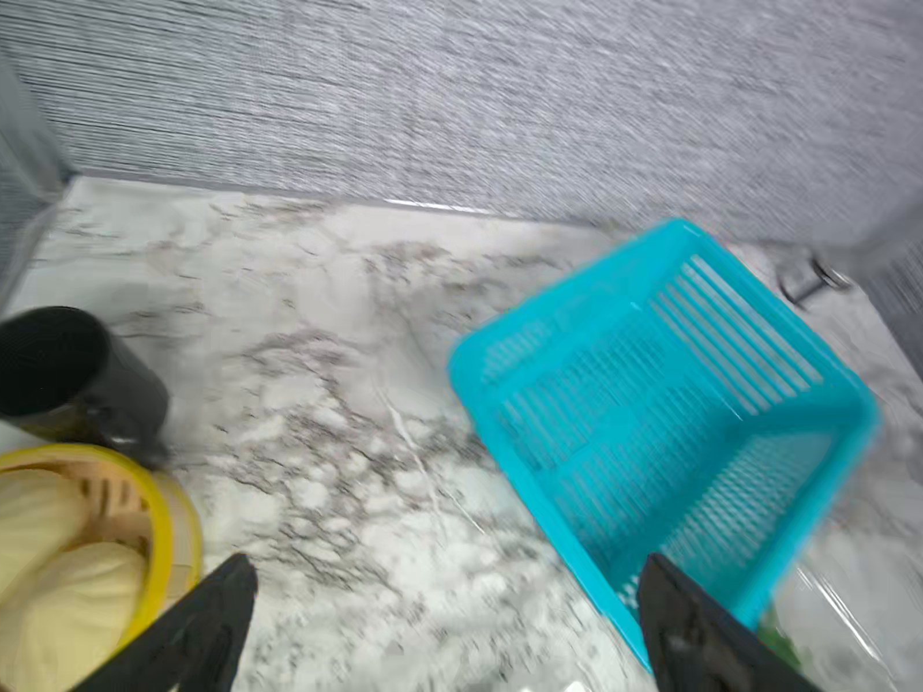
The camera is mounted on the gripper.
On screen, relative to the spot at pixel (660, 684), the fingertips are higher.
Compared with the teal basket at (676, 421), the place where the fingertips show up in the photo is lower.
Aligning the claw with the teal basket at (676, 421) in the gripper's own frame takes 27.0 centimetres right and 17.3 centimetres down.
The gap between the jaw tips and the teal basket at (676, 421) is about 43.3 centimetres.
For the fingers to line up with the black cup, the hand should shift 28.9 centimetres left.
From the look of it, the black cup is 29.2 centimetres from the camera.
